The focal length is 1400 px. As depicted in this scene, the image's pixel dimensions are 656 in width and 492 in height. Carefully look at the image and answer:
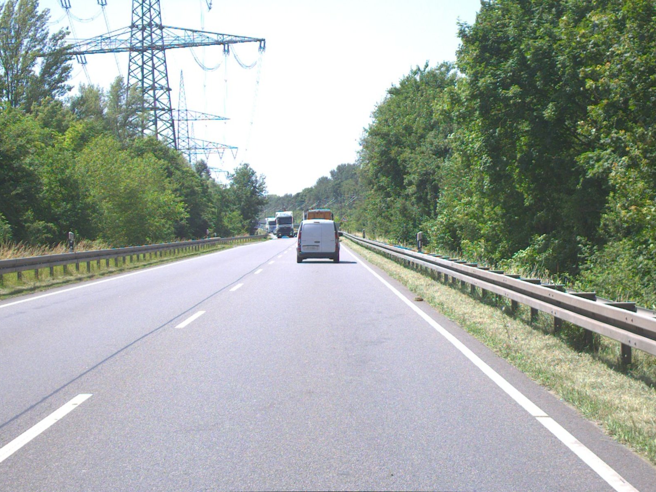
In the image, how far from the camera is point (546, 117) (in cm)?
4079

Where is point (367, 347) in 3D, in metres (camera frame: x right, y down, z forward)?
(0.48, 1.23, 17.23)

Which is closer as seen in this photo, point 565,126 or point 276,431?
point 276,431

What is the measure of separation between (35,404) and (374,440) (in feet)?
10.8

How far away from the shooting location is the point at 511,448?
9.59 metres

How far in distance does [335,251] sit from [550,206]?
32.2ft

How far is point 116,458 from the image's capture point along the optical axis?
9056 millimetres

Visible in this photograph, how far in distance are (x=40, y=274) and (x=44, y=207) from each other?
2691cm

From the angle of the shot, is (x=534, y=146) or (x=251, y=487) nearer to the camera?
(x=251, y=487)

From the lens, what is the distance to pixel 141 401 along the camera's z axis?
1191 centimetres

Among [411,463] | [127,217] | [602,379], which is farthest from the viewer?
[127,217]

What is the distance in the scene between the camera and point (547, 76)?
129ft

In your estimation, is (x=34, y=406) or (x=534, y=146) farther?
(x=534, y=146)

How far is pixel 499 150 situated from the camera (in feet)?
142

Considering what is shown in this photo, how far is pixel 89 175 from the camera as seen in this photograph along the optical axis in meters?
61.1

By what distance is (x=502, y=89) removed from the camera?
3975 cm

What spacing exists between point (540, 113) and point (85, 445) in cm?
3300

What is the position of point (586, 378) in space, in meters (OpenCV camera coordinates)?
(2.42, 1.24, 13.16)

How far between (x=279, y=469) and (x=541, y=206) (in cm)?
4344

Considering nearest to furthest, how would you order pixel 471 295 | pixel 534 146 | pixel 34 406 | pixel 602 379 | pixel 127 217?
pixel 34 406 < pixel 602 379 < pixel 471 295 < pixel 534 146 < pixel 127 217

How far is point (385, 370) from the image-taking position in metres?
14.6

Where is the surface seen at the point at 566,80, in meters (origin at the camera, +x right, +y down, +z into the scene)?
(6.60, -4.55, 38.84)

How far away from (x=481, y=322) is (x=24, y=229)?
105 feet
